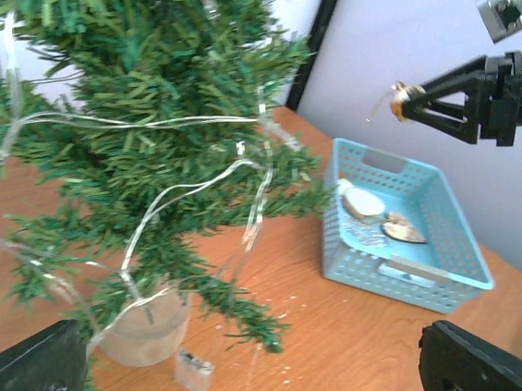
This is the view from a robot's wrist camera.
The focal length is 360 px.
What is the fingertip distance to the pale blue basket at pixel column 441, row 274, in cm?
Answer:
about 42.6 centimeters
